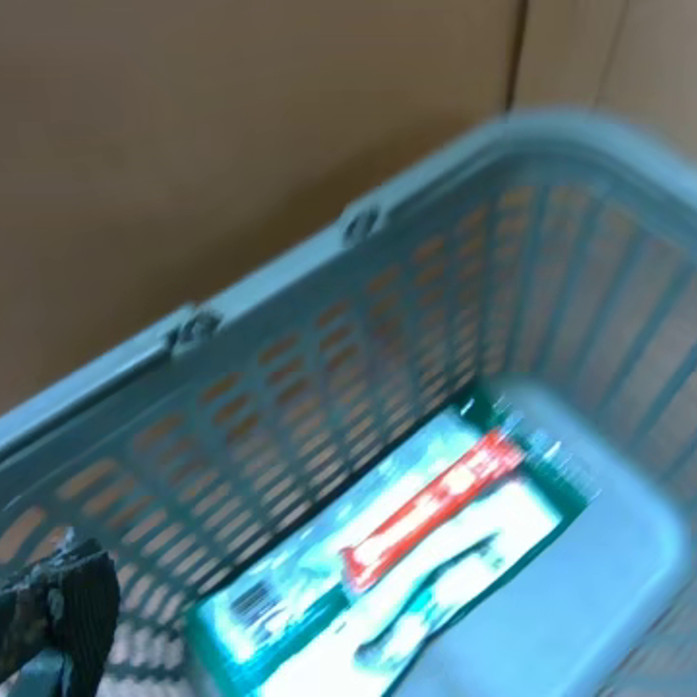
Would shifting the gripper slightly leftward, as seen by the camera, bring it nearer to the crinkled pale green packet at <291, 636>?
yes

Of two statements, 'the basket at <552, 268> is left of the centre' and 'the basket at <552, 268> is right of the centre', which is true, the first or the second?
the second

